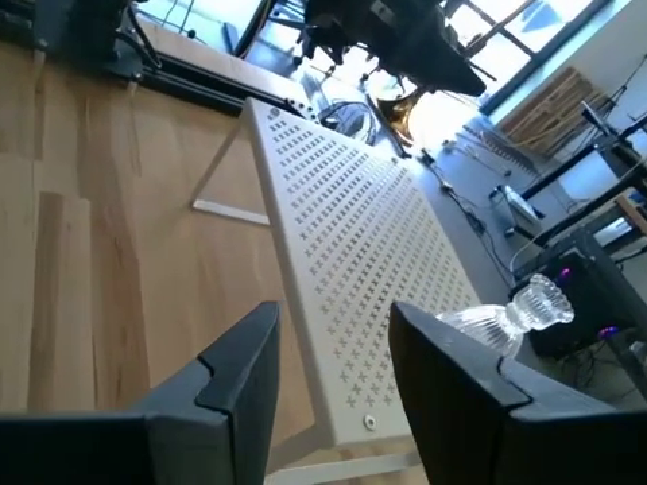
In terms of distance to the camera, between the spot at pixel (442, 85) and the spot at pixel (494, 112) the larger belongs to the spot at pixel (494, 112).
Between the spot at pixel (440, 178) and the spot at pixel (553, 89), the one lying at greater depth is the spot at pixel (553, 89).
In terms of distance to the camera, between the spot at pixel (468, 263) and the spot at pixel (247, 302) the larger belongs to the spot at pixel (468, 263).
